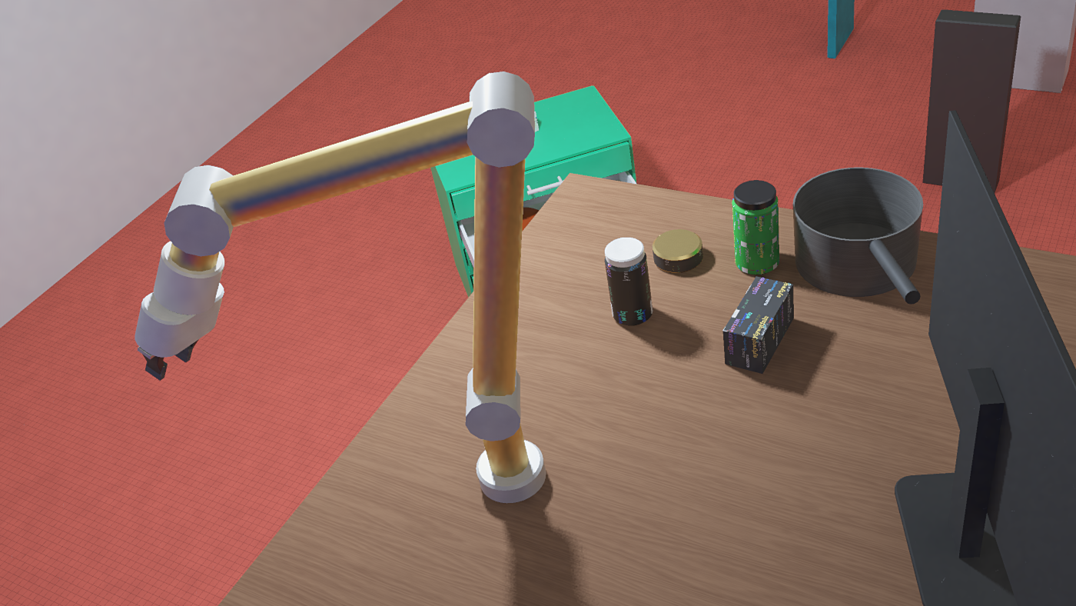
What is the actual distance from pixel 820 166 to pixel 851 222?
1.693 meters

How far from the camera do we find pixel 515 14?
4.723 m

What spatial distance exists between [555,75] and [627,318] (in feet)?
8.641

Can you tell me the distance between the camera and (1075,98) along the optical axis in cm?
360.7

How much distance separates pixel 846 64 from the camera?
398.8 cm

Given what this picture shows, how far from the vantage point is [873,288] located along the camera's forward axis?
69.24 inches

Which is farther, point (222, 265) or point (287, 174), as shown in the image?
point (222, 265)

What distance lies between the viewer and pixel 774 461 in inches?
60.71

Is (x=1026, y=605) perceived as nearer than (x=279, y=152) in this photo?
Yes

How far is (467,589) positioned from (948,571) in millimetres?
604

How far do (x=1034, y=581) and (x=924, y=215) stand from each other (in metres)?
2.277

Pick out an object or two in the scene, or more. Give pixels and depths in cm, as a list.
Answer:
- jar [628, 281]: 173.6 cm
- box [758, 324]: 165.4 cm

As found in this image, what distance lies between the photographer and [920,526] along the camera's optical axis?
1.411m

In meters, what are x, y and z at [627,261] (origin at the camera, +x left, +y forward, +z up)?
(-0.138, 1.714, 0.065)

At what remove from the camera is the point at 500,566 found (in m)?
1.477

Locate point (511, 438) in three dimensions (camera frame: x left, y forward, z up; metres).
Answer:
(0.036, 1.506, -0.184)

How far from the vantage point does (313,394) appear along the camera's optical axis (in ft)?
10.114
